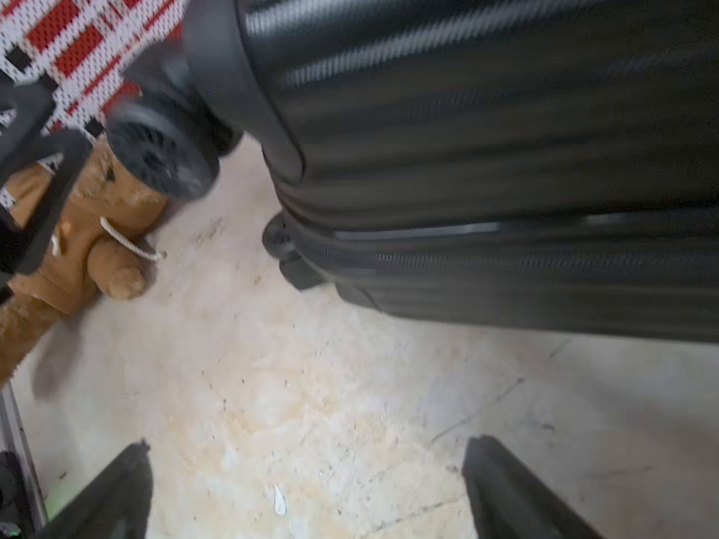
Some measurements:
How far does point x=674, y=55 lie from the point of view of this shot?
9.9 centimeters
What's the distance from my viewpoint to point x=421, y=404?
23.9 centimeters
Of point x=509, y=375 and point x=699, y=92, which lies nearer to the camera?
point x=699, y=92
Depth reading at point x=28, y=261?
18.1 centimeters
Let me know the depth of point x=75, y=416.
31.9 centimeters
